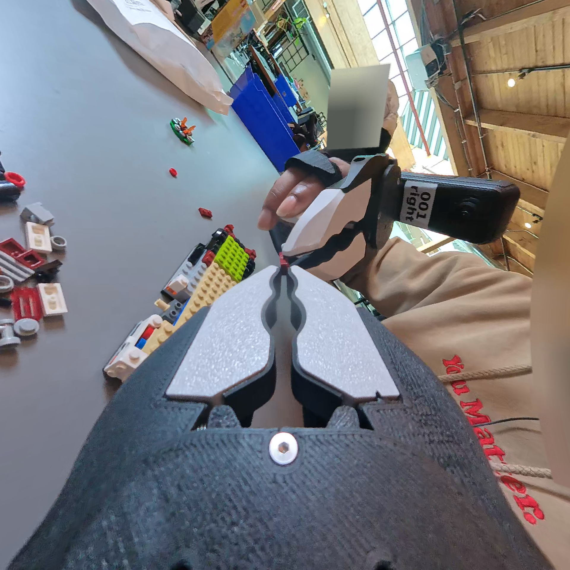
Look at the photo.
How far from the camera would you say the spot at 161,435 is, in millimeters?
around 55 millimeters
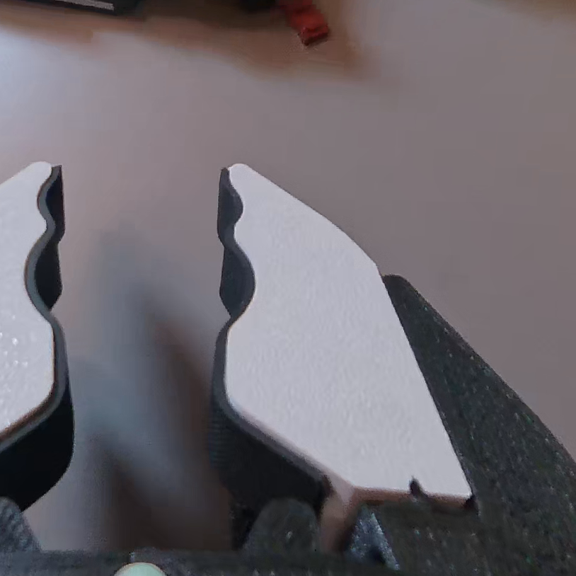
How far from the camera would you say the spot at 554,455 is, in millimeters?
around 80 millimeters
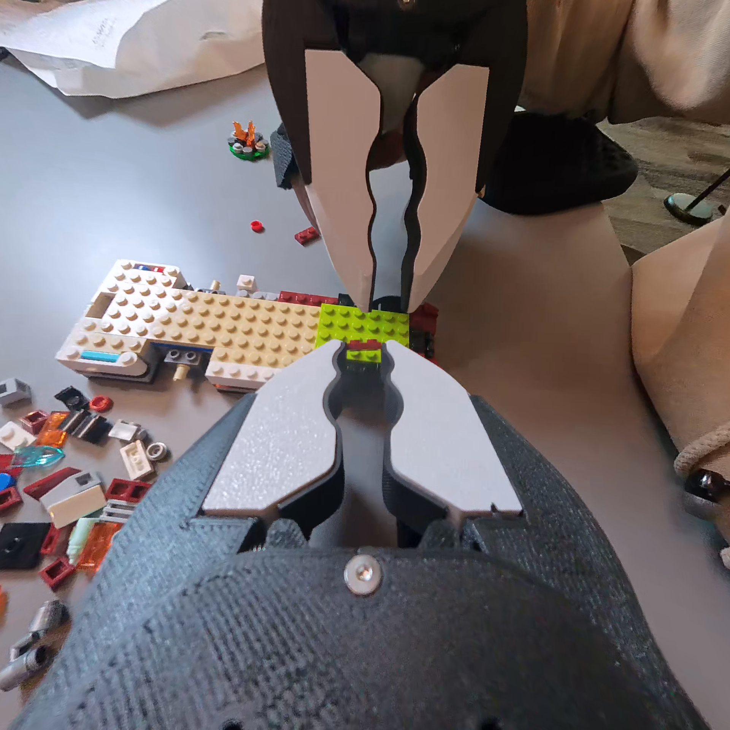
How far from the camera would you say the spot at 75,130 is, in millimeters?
around 246 millimeters
